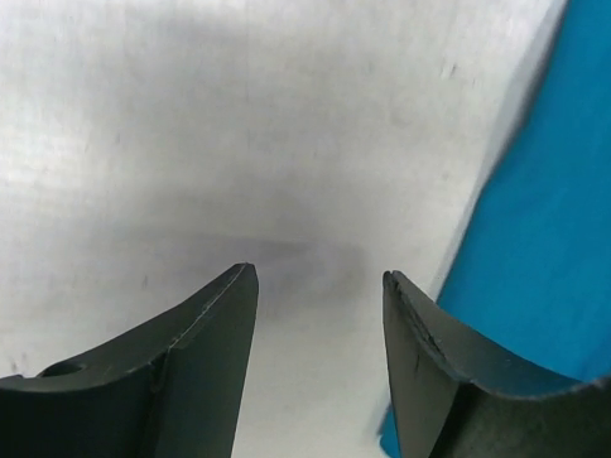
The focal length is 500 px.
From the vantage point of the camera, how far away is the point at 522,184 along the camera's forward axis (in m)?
0.17

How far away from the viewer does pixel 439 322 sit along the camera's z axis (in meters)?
0.10

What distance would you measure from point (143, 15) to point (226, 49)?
0.073ft

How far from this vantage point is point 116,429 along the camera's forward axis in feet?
0.20

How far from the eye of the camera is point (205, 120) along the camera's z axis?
0.14 meters

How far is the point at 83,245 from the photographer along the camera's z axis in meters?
0.15

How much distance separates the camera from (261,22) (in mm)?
136

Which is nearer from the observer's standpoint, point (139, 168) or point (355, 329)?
point (139, 168)

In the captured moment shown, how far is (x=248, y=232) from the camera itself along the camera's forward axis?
0.515 ft

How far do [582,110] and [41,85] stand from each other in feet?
0.55

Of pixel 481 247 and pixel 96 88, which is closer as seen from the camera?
pixel 96 88

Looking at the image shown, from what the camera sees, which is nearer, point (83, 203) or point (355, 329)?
point (83, 203)

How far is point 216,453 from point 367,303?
82mm

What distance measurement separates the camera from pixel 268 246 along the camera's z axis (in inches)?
6.31

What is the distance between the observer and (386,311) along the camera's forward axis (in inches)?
5.53

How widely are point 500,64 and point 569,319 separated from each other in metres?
0.11

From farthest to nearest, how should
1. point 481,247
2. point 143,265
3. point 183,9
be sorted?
point 481,247
point 143,265
point 183,9

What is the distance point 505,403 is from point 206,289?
9.1 centimetres

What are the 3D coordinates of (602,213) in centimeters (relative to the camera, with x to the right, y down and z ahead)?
(11.6, -0.6, 18.6)

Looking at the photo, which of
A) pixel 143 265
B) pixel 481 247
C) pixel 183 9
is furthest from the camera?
pixel 481 247

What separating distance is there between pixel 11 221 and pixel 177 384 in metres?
0.09

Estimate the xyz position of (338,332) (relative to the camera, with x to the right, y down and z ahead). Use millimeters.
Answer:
(12, 37, 179)

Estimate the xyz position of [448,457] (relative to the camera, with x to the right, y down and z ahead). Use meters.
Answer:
(0.019, 0.030, 0.065)
